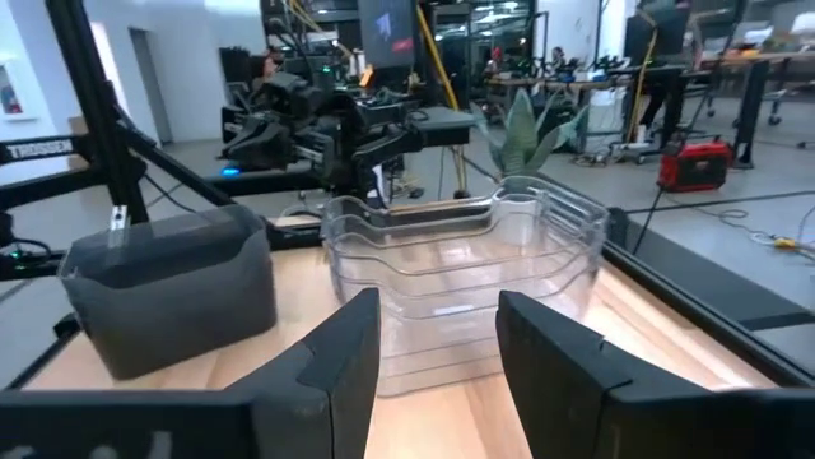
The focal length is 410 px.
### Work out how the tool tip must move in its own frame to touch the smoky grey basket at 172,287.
Left: 24.6 cm; down: 14.4 cm; forward: 27.3 cm

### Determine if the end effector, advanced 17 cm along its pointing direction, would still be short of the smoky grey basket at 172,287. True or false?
True

